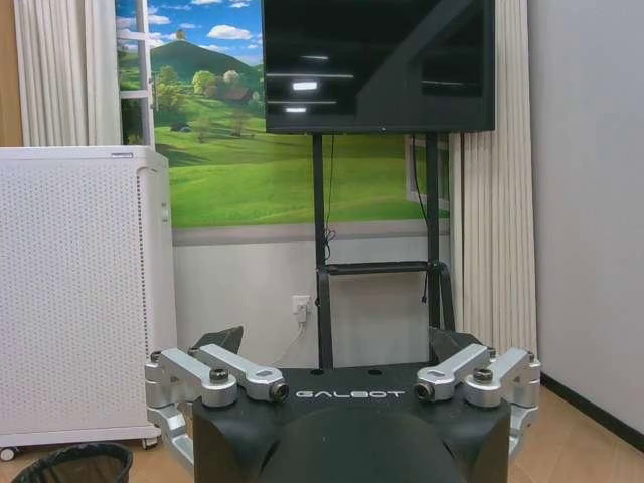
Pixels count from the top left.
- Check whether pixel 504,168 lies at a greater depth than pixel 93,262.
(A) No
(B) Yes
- B
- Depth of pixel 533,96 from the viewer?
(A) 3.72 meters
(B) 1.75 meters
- B
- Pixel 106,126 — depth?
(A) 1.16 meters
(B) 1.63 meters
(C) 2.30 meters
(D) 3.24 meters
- B
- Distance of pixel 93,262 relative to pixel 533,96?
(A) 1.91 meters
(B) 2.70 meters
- A
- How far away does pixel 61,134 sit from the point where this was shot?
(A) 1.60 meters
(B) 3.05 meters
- A
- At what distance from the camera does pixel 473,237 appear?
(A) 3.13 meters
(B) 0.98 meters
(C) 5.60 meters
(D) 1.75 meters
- D
